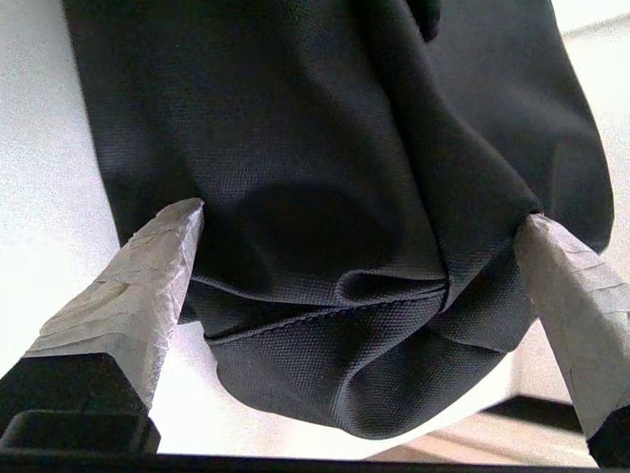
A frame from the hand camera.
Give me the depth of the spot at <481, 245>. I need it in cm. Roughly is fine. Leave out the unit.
12
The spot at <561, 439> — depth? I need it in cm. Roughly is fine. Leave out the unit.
45
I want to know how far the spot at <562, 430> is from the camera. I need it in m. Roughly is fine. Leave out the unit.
0.46
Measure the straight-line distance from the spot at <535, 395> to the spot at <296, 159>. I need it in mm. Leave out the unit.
505
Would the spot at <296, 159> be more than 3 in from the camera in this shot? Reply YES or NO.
YES
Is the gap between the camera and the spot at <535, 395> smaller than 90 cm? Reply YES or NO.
YES
